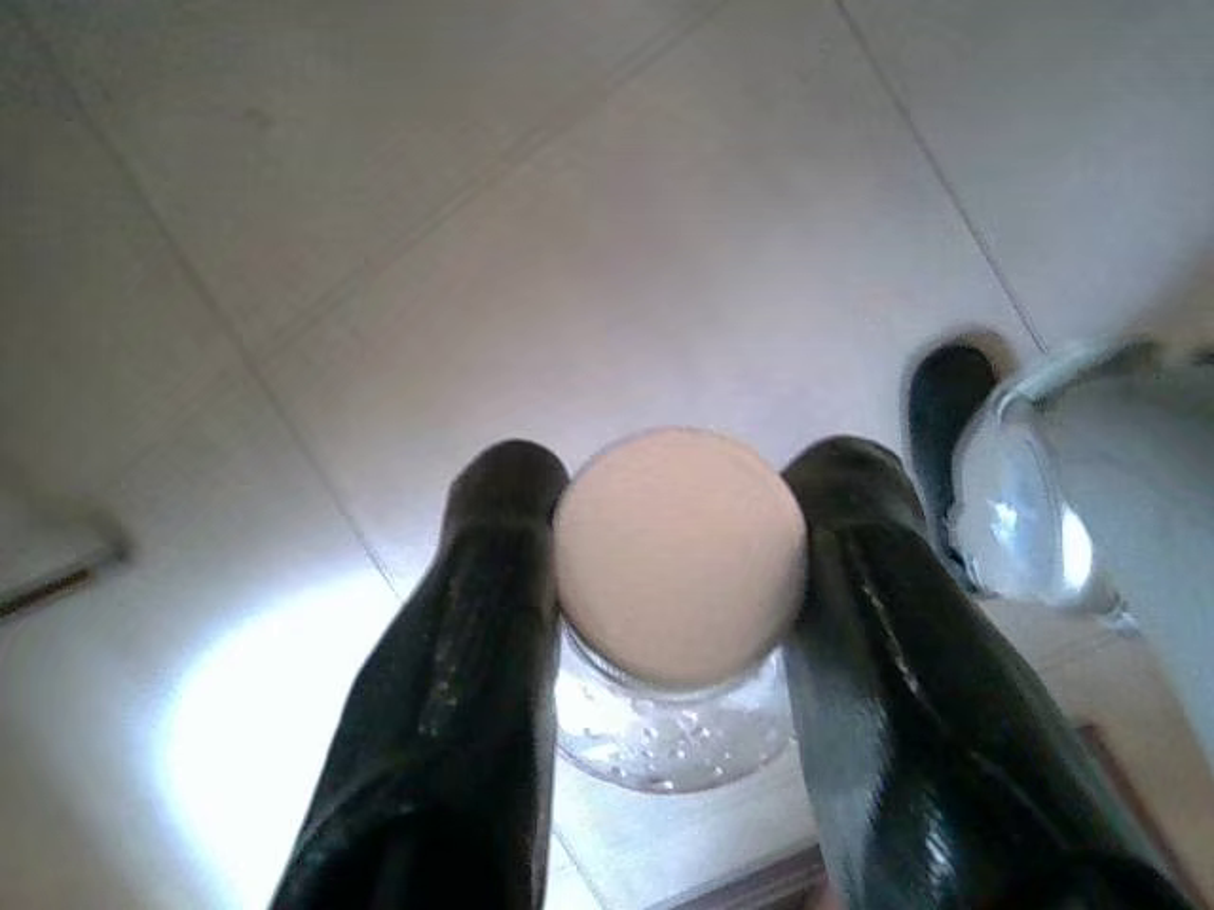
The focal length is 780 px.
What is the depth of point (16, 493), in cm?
88.5
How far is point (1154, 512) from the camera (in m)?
0.181
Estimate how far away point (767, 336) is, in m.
0.624
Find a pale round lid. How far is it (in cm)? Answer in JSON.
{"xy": [680, 529], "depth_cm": 8.4}
